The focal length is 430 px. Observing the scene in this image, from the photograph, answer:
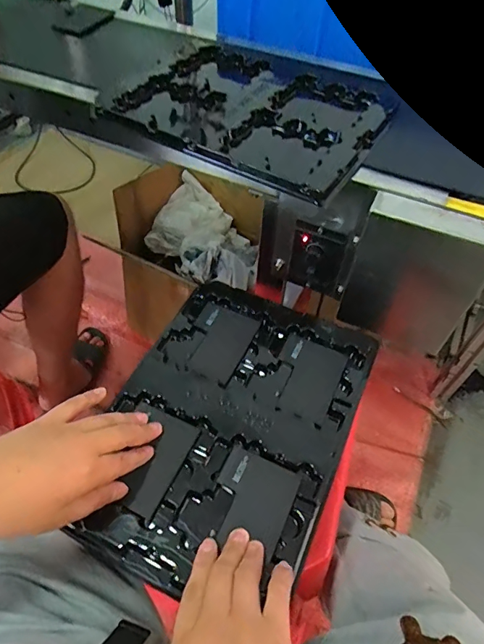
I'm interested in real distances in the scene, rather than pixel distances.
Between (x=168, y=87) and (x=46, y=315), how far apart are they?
0.595m

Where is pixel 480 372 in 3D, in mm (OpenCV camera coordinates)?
(668, 141, 1218)

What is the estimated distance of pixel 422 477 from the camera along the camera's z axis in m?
1.012

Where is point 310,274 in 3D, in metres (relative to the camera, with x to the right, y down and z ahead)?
(0.085, -0.059, 0.535)

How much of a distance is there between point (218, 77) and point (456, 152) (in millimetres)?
325

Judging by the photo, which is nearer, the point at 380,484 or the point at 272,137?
the point at 272,137

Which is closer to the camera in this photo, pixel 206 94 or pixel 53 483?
pixel 53 483

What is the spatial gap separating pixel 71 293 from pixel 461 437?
1.009 metres

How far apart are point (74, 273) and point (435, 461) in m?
0.940

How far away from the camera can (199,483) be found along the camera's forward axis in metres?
0.374

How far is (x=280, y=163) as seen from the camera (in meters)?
0.501

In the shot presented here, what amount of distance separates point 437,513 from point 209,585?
0.894 m

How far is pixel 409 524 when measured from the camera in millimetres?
968

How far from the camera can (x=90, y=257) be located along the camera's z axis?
4.532 feet

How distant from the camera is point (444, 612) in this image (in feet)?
1.492

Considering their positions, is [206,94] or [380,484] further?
[380,484]

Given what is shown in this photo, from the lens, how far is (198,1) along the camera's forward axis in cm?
90.6

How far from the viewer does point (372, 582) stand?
20.19 inches

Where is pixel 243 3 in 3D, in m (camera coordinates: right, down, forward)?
(0.003, -0.534, 0.728)

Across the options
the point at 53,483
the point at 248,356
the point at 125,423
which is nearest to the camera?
the point at 53,483

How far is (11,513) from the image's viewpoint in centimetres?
28.2

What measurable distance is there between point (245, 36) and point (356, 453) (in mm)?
897

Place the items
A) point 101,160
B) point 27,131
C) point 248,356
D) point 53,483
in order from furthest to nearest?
point 27,131 > point 101,160 > point 248,356 > point 53,483
